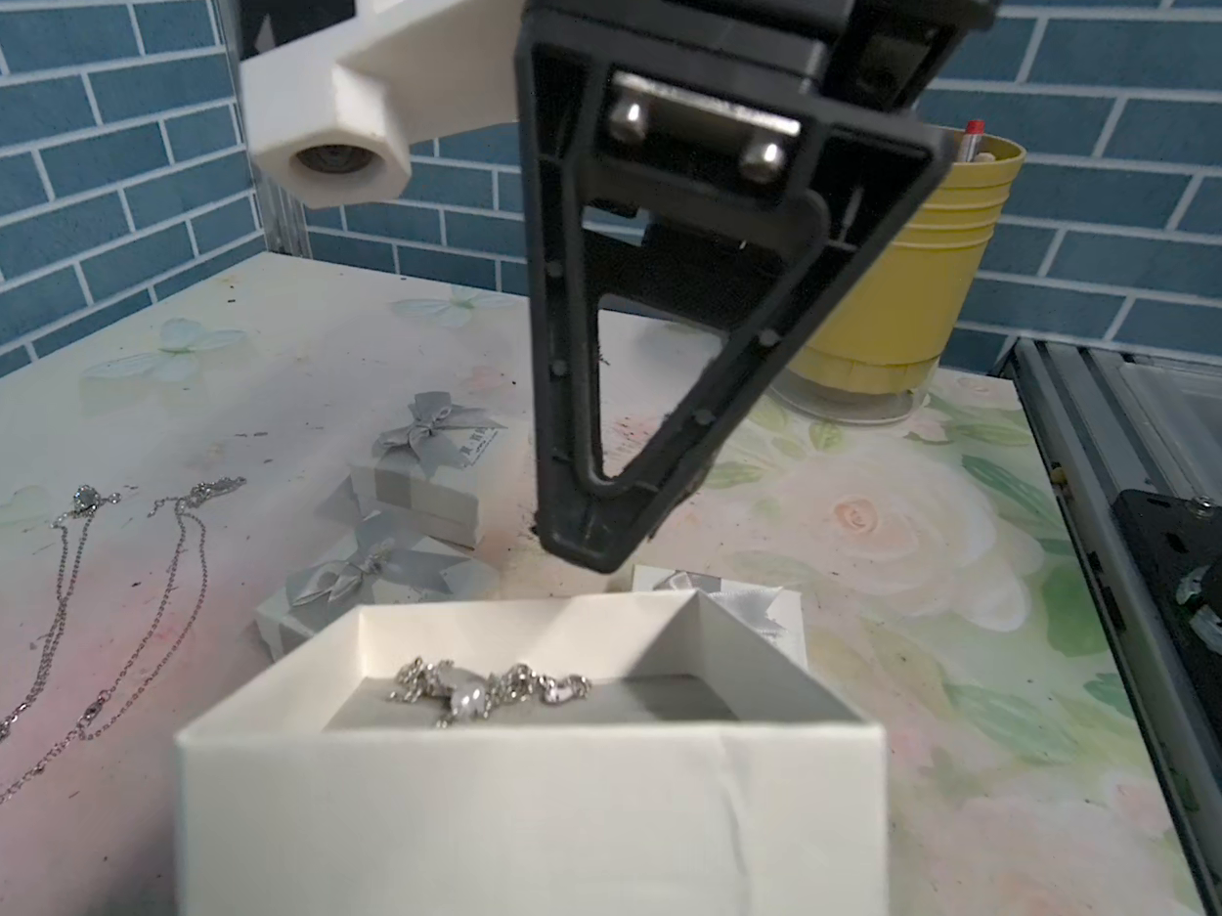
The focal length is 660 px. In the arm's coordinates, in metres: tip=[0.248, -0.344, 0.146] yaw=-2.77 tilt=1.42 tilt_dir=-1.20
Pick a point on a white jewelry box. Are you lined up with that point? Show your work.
White jewelry box: pixel (524, 814)
Where the gripper would land if lowered straight down: below the image
Gap right in the image: about -0.001 m
Gap up in the image: about -0.019 m, ignoring height (the point only appears above the landing spot because of the viewpoint)
Image right, in the arm's axes = (cos(yaw), sin(yaw)) = (cos(-2.77), sin(-2.77)) = (-0.932, -0.363)
Image up, in the arm's axes = (-sin(yaw), cos(yaw)) = (0.363, -0.932)
Move = gap right * image right + gap up * image up = -0.001 * (-0.932, -0.363) + (-0.019) * (0.363, -0.932) = (-0.006, 0.018) m
New position = tip + move = (0.248, -0.344) + (-0.006, 0.018) = (0.242, -0.326) m
Length of the move = sqrt((-0.006)^2 + 0.018^2) = 0.019 m
Lined up (within 0.02 m)? 0.019 < 0.02, so yes
